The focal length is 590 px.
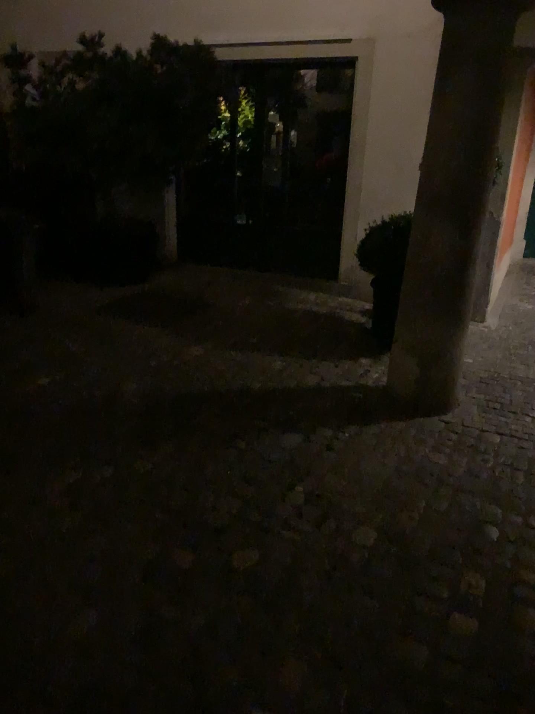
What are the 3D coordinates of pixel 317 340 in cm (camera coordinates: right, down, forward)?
(38, -7, 444)

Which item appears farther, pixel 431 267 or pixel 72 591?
pixel 431 267

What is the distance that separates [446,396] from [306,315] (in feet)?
5.91

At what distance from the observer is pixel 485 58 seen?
2895 millimetres

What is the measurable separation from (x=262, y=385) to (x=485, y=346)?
1962mm

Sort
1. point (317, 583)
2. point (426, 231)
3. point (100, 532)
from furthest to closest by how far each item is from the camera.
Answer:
1. point (426, 231)
2. point (100, 532)
3. point (317, 583)

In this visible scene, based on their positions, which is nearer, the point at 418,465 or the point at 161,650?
the point at 161,650

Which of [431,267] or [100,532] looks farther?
[431,267]

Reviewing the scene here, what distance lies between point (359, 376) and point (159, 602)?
2.26 m

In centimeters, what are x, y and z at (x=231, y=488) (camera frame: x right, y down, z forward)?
(-15, 61, 258)

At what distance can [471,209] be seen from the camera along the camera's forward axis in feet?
10.2

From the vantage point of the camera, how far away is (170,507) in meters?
2.41

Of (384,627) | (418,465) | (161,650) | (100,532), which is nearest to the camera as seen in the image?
(161,650)

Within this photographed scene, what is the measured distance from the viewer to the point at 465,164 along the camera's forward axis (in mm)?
3012

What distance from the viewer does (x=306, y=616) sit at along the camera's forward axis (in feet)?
6.27

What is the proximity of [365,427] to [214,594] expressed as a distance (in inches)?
60.0

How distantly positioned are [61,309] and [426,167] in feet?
9.96

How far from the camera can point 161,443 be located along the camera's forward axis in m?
2.90

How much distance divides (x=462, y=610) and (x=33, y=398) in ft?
7.78

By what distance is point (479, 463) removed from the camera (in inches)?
115

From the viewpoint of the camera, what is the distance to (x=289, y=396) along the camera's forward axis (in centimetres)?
353

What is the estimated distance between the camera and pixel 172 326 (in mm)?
4516

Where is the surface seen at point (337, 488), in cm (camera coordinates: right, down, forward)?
(32, 62, 264)
